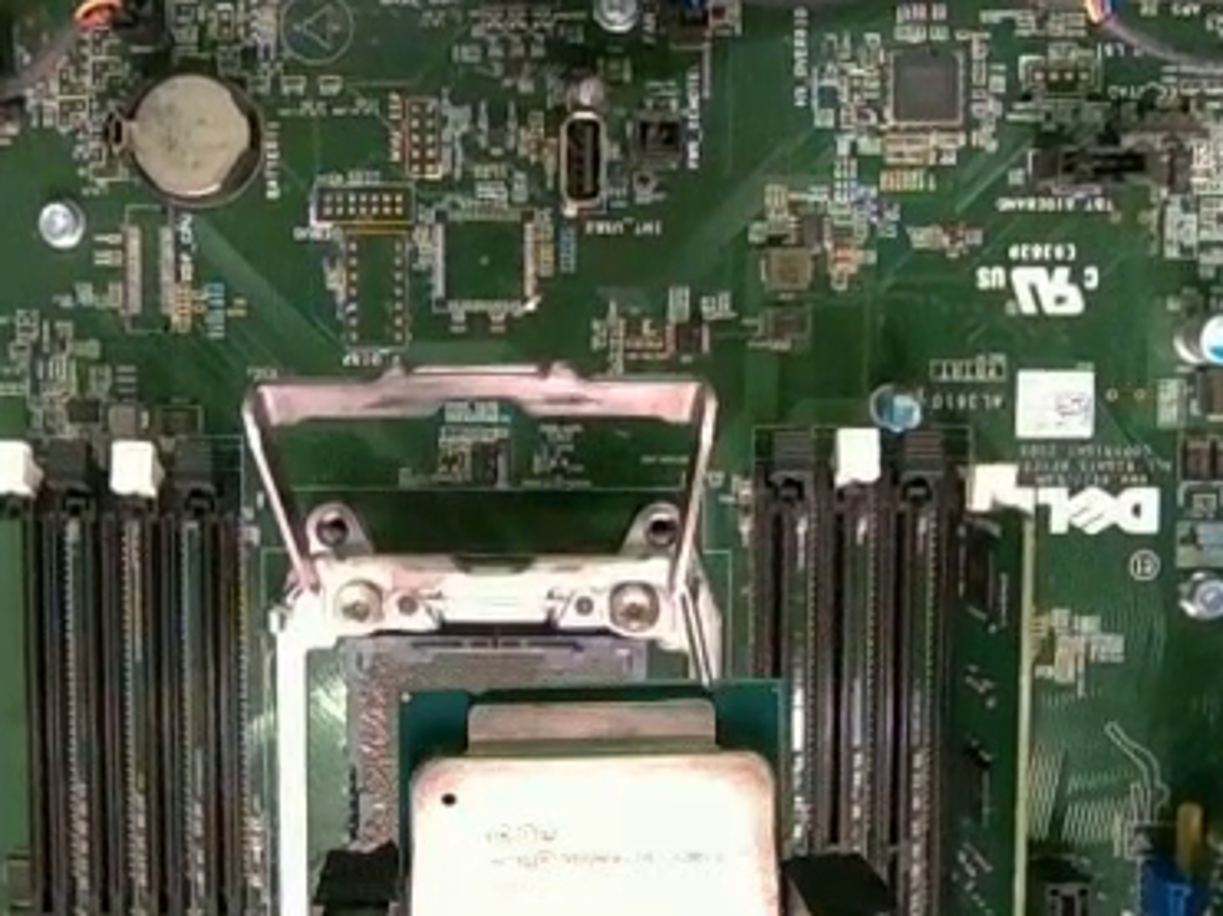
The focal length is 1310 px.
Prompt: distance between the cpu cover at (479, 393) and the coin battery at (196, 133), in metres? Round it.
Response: 0.06 metres.

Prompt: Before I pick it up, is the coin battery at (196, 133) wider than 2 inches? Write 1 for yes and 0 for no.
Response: 0

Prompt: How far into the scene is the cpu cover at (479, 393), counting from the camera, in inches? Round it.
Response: 9 inches.

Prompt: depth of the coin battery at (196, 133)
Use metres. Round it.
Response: 0.22 metres.

